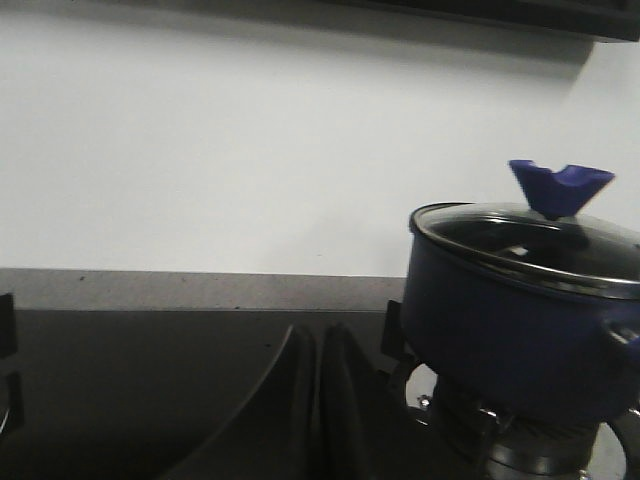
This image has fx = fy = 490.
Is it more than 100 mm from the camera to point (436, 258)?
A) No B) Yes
B
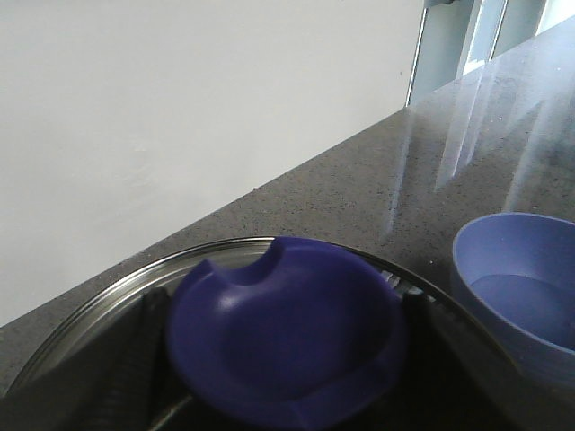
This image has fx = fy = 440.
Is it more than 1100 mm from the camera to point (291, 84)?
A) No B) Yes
A
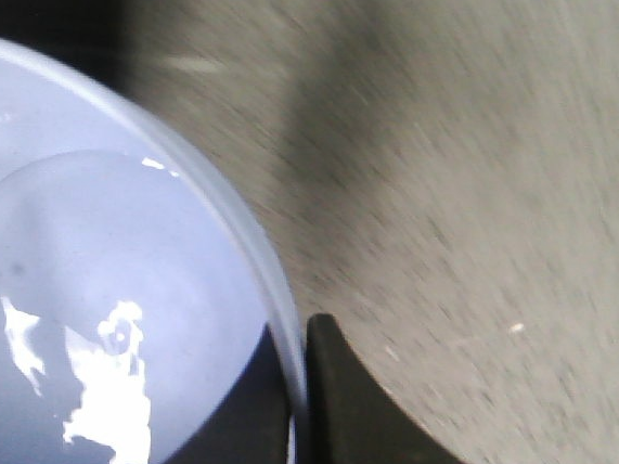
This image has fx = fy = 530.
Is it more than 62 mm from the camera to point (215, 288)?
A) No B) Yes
B
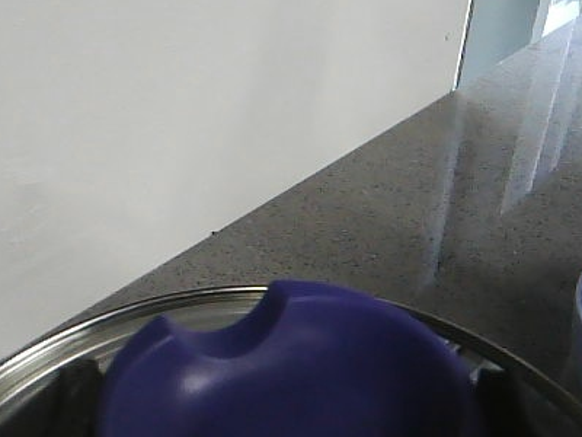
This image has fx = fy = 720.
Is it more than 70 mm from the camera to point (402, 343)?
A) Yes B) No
A
